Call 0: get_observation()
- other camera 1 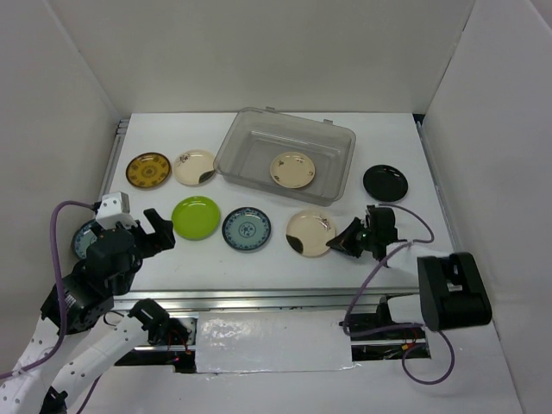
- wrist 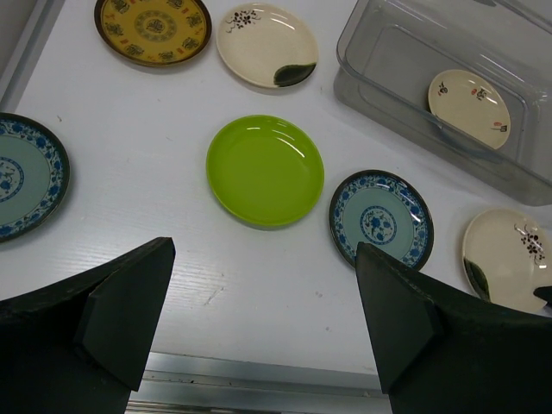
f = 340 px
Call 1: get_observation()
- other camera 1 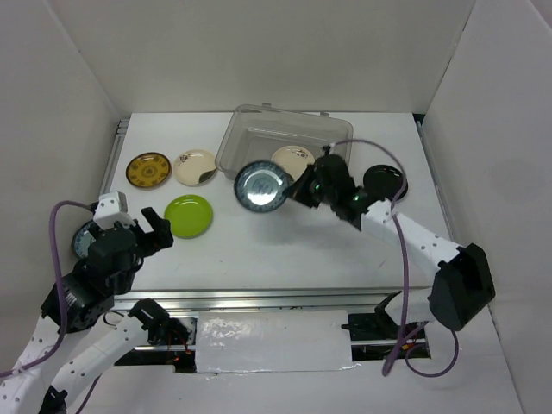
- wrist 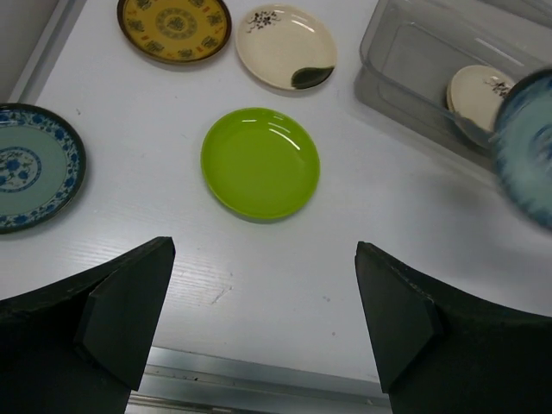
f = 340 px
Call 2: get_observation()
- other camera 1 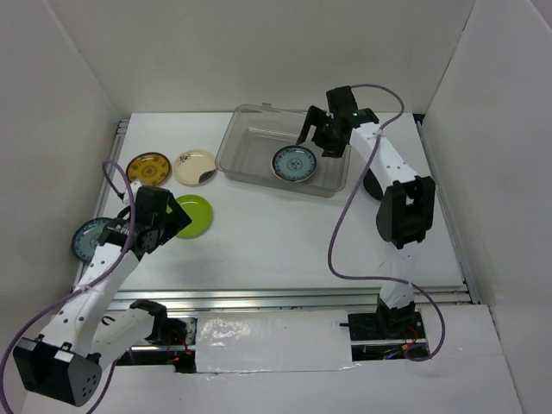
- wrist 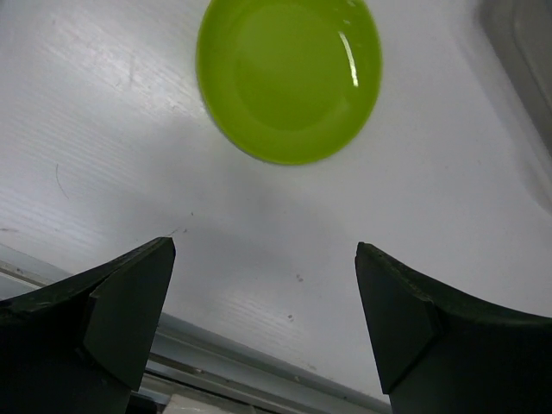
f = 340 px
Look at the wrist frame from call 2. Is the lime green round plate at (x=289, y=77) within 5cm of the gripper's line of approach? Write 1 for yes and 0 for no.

1

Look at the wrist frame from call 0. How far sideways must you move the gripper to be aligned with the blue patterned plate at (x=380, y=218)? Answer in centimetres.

14.5cm right, roughly.

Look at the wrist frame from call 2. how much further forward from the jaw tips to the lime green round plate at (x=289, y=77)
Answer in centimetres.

17.6cm in the pointing direction.

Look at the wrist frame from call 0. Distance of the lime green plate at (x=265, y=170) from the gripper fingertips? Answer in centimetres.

Roughly 29.4cm.

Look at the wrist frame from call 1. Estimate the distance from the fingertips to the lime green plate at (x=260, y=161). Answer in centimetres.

About 29.5cm straight-line.

